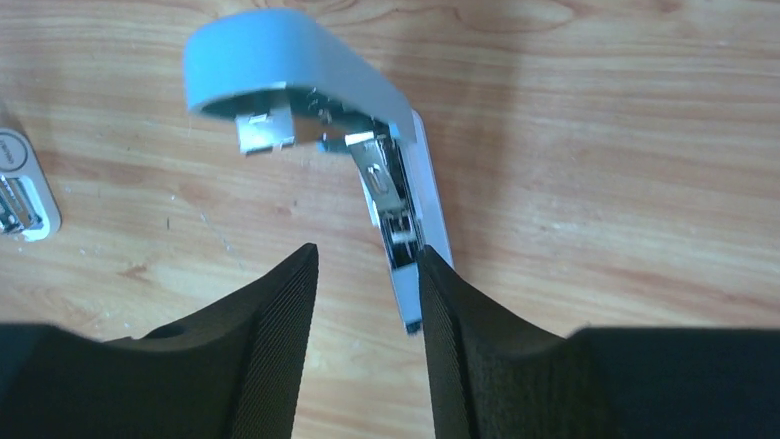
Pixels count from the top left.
Query: Is the target, the stapler at <277, 79>, left or right of where the fingers are? Answer in a sentence.
Result: Measured against the claw, the stapler at <277, 79> lies left.
